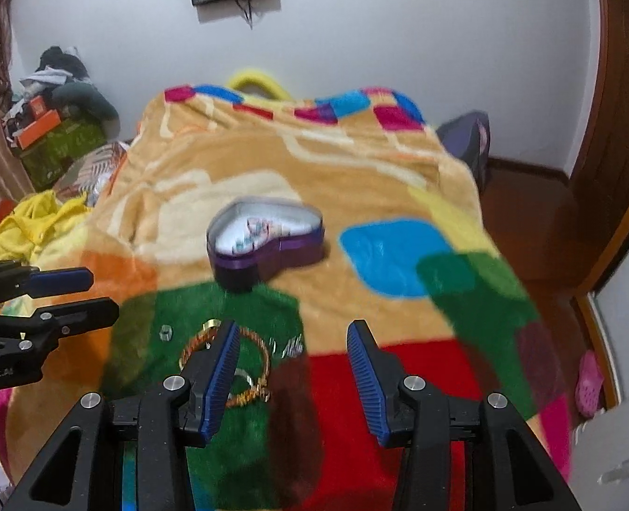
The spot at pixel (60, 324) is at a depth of 0.101 m.
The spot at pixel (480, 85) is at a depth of 1.151 m.
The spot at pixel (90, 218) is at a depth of 0.360 m.
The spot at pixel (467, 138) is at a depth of 1.144 m.
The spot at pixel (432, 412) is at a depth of 0.063 m.
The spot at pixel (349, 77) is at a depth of 1.226 m.
